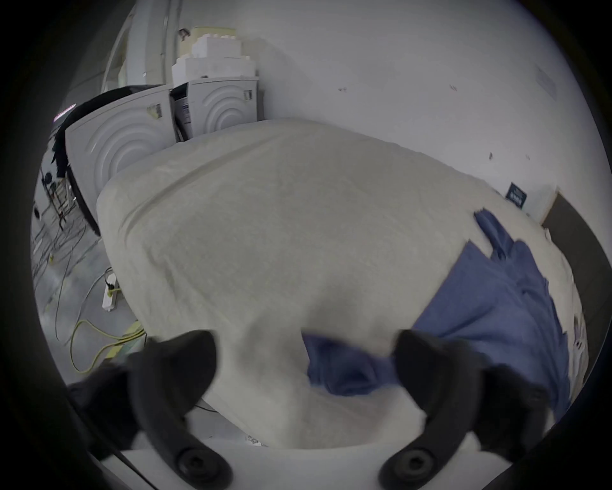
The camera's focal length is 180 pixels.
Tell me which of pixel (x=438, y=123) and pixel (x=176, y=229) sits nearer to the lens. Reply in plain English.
Pixel (x=176, y=229), it seems.

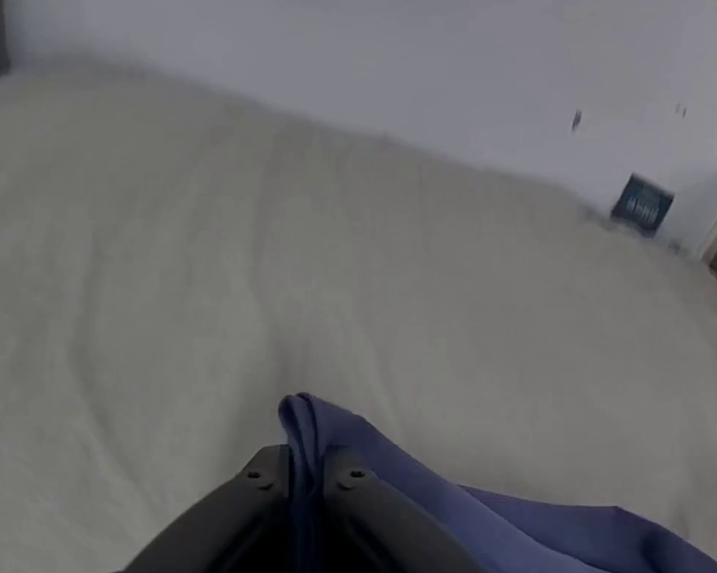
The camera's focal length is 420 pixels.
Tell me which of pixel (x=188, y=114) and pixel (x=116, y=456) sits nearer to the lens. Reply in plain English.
Pixel (x=116, y=456), it seems.

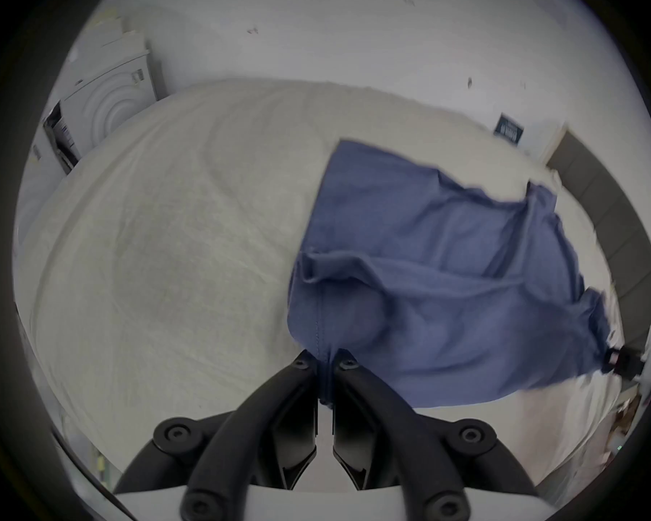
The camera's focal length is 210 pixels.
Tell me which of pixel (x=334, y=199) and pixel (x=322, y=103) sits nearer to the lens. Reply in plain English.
Pixel (x=334, y=199), it seems.

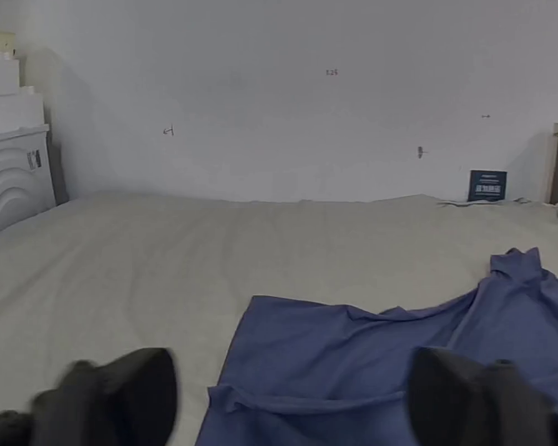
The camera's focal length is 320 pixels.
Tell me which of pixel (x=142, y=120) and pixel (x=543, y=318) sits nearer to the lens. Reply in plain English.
Pixel (x=543, y=318), it seems.

